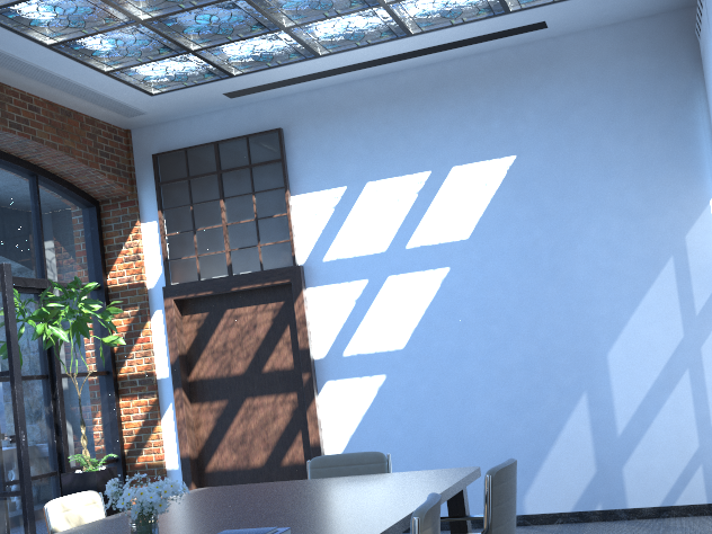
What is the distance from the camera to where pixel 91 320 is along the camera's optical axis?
332 inches

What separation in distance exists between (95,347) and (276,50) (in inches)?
133

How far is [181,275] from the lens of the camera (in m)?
9.33

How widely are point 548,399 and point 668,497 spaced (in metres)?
1.20

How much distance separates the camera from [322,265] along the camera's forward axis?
896 cm

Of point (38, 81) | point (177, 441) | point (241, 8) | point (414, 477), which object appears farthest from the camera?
point (177, 441)

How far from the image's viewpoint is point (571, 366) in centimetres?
825

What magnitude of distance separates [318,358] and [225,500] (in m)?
3.63

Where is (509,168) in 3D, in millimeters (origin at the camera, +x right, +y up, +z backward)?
(1289, 825, -8520)

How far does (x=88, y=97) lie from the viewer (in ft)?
27.6

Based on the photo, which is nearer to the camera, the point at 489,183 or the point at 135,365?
the point at 489,183

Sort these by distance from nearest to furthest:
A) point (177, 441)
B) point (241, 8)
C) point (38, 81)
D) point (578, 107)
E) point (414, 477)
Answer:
point (414, 477) < point (241, 8) < point (38, 81) < point (578, 107) < point (177, 441)

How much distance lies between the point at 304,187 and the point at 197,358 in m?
1.91

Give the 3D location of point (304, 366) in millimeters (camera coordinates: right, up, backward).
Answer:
(-458, -890, -8858)

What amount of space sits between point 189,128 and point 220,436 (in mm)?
2913

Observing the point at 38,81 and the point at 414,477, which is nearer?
the point at 414,477

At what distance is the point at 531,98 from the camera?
8.50 metres

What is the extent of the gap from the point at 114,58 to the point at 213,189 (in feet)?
6.37

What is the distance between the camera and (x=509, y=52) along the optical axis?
8585 millimetres

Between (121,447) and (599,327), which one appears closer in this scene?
(599,327)

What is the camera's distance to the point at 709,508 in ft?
25.8

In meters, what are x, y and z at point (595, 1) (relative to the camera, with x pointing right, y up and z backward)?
(1.81, 2.00, -7.76)

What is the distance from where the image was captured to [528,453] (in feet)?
27.2
